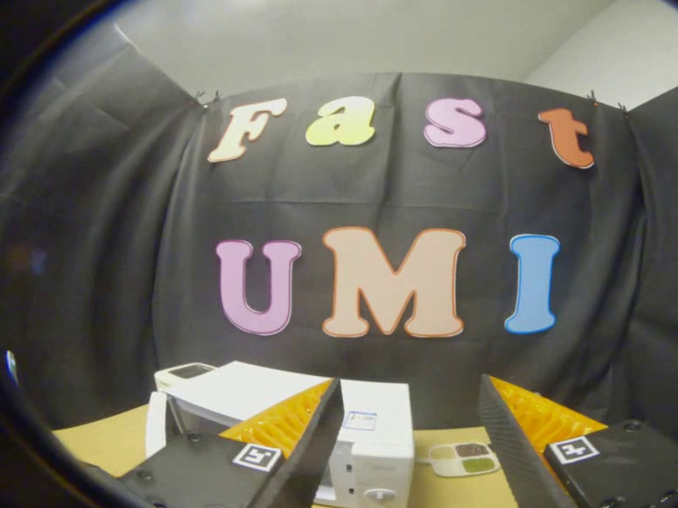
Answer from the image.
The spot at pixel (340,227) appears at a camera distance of 749 mm.
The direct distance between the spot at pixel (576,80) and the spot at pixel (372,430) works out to 1688 mm.
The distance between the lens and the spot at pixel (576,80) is 700 mm.
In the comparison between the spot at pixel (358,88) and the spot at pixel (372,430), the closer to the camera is the spot at pixel (372,430).
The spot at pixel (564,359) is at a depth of 561 mm.
